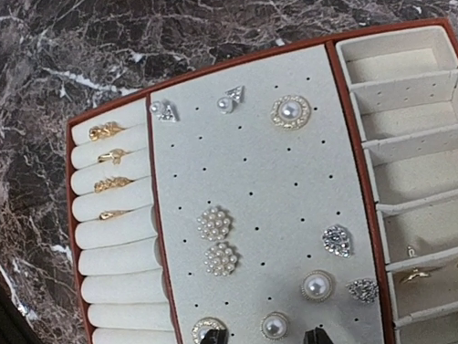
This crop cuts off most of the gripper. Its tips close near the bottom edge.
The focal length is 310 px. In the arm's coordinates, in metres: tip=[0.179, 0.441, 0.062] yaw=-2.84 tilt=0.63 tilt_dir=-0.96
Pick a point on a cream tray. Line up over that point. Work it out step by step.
Cream tray: pixel (357, 132)
Going straight down, the gripper lands at: (278, 323)
Gap right in the image ~ 0.033 m
Gap up in the image ~ 0.076 m
Image right, in the arm's axes = (cos(yaw), sin(yaw)) = (cos(-2.84), sin(-2.84)) = (-0.955, -0.297)
Image up, in the arm's axes = (-sin(yaw), cos(yaw)) = (0.297, -0.955)
Move = gap right * image right + gap up * image up = 0.033 * (-0.955, -0.297) + 0.076 * (0.297, -0.955) = (-0.009, -0.082) m
New position = tip + move = (0.179, 0.441) + (-0.009, -0.082) = (0.170, 0.359) m
Distance to move = sqrt((-0.009)**2 + (-0.082)**2) = 0.082 m
Lined up already (within 0.02 m)? 0.082 >= 0.02, so no
